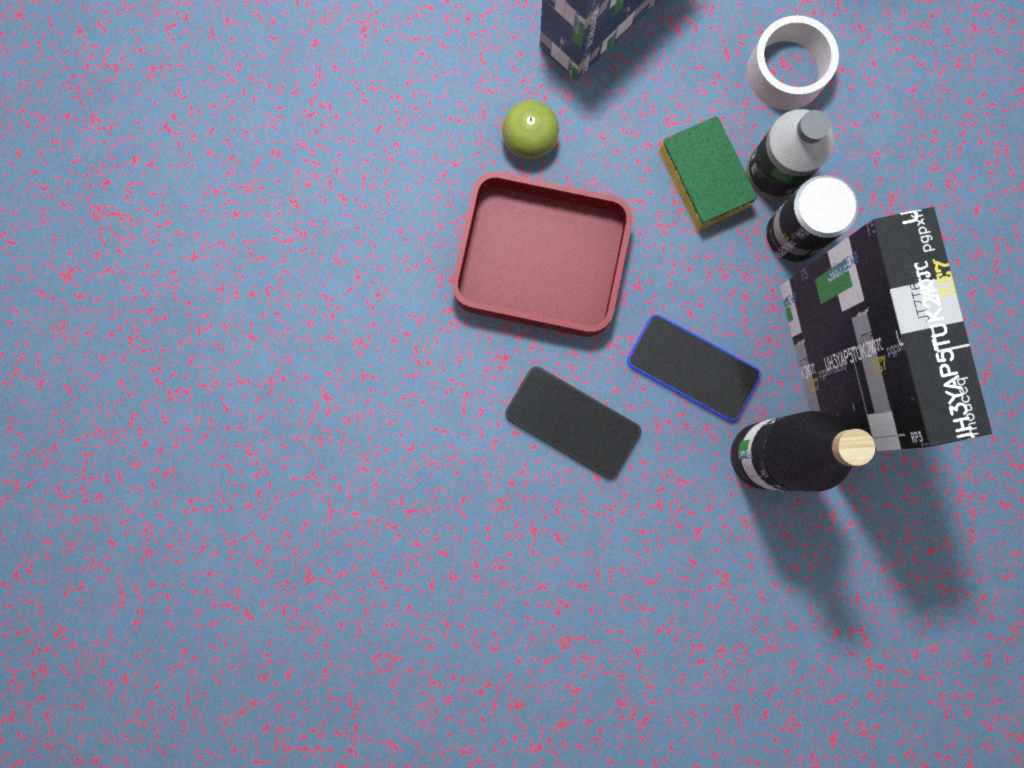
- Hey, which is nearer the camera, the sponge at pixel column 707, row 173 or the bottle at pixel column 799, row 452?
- Between the sponge at pixel column 707, row 173 and the bottle at pixel column 799, row 452, the one more in the foreground is the bottle.
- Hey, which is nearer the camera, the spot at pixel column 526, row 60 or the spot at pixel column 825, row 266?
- Between the spot at pixel column 526, row 60 and the spot at pixel column 825, row 266, the one more in the foreground is the spot at pixel column 825, row 266.
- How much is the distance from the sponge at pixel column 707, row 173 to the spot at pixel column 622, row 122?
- A string stretched from the sponge at pixel column 707, row 173 to the spot at pixel column 622, row 122 would measure 122 mm.
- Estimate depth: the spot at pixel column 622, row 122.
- The estimated depth of the spot at pixel column 622, row 122 from the camera is 1143 mm.
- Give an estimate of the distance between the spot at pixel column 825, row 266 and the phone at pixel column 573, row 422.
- Between the spot at pixel column 825, row 266 and the phone at pixel column 573, row 422, the distance is 318 mm.
